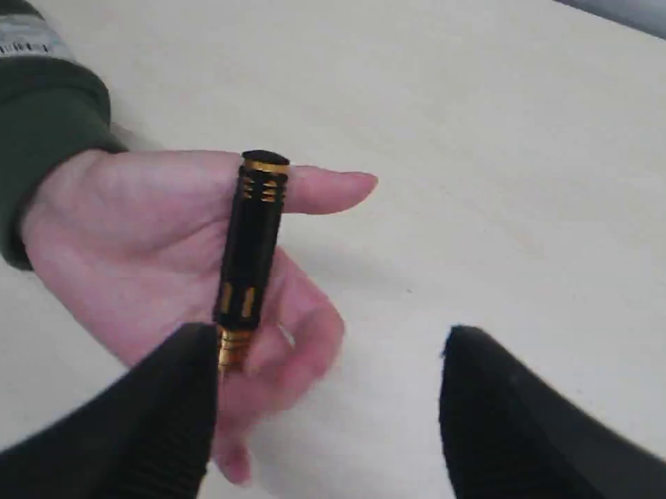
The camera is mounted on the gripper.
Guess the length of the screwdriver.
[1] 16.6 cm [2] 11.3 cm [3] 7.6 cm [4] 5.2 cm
3

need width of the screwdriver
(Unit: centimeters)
1.7 cm

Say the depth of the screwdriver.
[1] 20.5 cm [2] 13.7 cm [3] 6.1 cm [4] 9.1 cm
1

